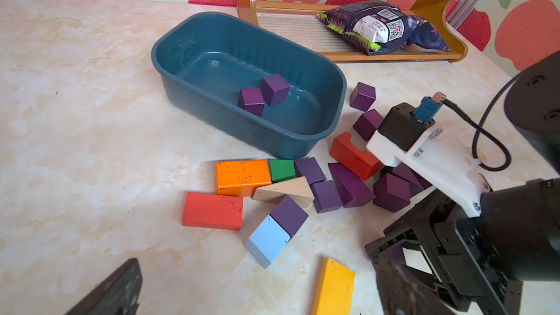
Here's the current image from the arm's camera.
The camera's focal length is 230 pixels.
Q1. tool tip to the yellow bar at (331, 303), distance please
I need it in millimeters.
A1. 162 millimeters

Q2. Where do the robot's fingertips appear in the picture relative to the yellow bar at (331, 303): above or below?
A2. above

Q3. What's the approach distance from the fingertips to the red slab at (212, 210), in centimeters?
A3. 11.7 centimeters

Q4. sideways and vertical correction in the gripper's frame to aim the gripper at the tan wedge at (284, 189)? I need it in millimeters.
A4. right: 30 millimeters; down: 74 millimeters

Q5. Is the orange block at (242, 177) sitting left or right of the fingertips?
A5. left

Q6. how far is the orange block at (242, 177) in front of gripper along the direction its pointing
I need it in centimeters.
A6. 14.2 centimeters

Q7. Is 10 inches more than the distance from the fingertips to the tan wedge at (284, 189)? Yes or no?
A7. yes

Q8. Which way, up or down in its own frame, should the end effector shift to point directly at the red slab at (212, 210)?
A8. down

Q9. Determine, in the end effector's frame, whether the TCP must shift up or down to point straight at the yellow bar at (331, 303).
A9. down

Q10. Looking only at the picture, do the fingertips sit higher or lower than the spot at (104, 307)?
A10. higher

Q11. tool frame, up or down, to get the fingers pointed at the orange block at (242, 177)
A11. down

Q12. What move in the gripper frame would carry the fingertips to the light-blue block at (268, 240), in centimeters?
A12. right: 1.1 centimeters; down: 9.1 centimeters; forward: 9.0 centimeters

